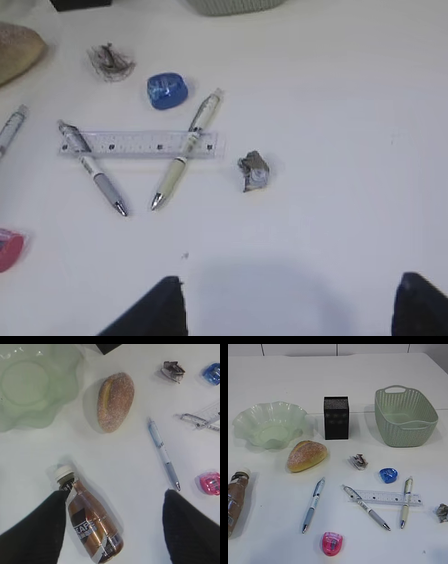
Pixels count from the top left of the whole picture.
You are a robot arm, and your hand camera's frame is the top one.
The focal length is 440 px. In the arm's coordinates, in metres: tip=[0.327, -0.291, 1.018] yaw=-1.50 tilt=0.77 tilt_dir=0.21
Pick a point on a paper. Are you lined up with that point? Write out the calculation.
Paper: pixel (254, 171)
Going straight down, the gripper lands at: (321, 325)
Gap right in the image ≈ -0.054 m
Gap up in the image ≈ 0.131 m
Image right, in the arm's axes = (cos(yaw), sin(yaw)) = (cos(-1.50), sin(-1.50)) = (0.071, -0.997)
Image up, in the arm's axes = (-sin(yaw), cos(yaw)) = (0.997, 0.071)
Move = gap right · image right + gap up · image up = -0.054 · (0.071, -0.997) + 0.131 · (0.997, 0.071) = (0.127, 0.063) m
New position = tip + move = (0.327, -0.291) + (0.127, 0.063) = (0.454, -0.228) m
Distance to move = √(0.127² + 0.063²) = 0.142 m
Lined up (within 0.02 m)? 0.142 ≥ 0.02, so no
